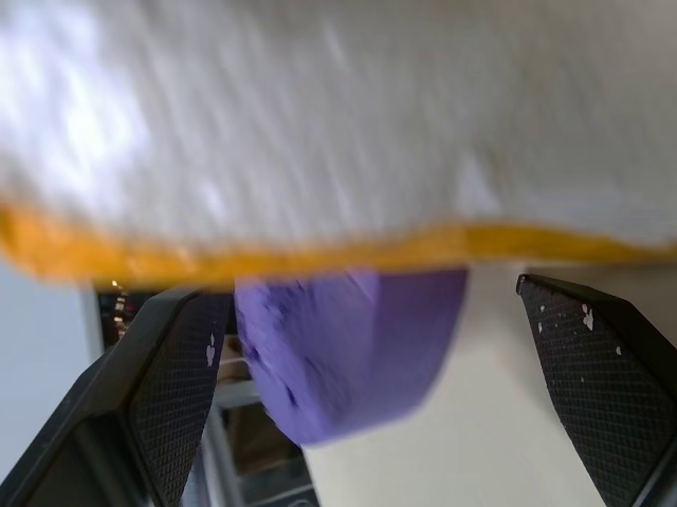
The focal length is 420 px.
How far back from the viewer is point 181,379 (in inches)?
2.73

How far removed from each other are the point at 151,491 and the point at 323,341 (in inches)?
1.84

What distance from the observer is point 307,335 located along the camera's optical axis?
0.102 meters

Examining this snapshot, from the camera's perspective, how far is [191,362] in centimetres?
7.3

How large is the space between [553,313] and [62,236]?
8.6cm

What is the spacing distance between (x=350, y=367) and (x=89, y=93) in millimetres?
71

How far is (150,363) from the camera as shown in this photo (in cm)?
6.1

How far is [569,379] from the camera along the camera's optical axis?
79 millimetres

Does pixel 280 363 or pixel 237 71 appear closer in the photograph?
pixel 237 71

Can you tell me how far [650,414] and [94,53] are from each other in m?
0.092

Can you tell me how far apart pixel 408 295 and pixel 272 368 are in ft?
0.147

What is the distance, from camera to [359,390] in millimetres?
95

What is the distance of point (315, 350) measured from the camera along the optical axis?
0.100 meters

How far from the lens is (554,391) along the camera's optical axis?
8.5 centimetres

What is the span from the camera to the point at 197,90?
0.053 m

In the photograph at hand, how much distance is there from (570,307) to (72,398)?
84mm

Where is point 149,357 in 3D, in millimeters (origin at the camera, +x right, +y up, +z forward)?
(-28, -15, 62)

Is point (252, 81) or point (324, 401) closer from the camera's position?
point (252, 81)

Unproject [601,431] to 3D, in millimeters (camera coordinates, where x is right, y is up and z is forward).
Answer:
(44, -29, 70)

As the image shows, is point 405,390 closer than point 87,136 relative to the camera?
No

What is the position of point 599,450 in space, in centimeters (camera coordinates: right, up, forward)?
(4.4, -3.3, 7.0)
